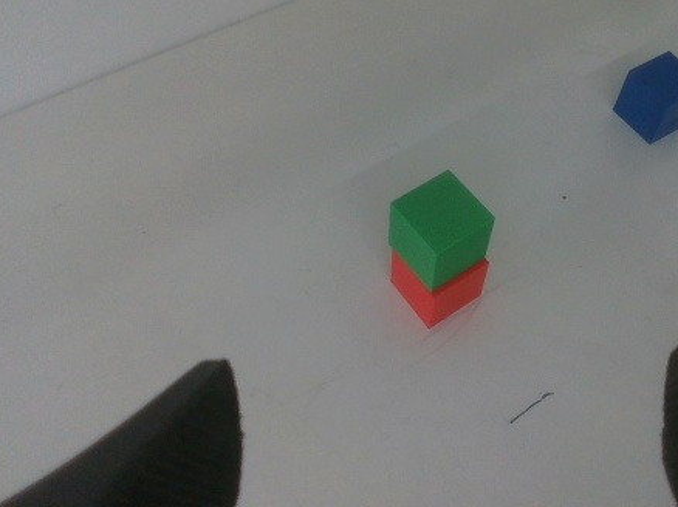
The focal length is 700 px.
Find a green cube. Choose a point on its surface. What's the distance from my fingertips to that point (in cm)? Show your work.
Where the fingertips would meet: at (462, 400), depth ≈ 11.9 cm
Green cube: at (441, 221), depth ≈ 44.9 cm
Ahead = object depth − fingertip depth = 44.9 − 11.9 = 33.0 cm
Right of the fingertips ≈ -0.3 cm
Down from the fingertips ≈ -3.5 cm
Distance = √(ahead² + right² + down²) = √(33.0² + (-0.3)² + (-3.5)²) = 33.2 cm
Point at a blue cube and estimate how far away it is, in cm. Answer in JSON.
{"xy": [661, 91], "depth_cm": 61.1}
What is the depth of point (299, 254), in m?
0.561
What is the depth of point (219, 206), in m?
0.585
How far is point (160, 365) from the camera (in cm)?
50.2
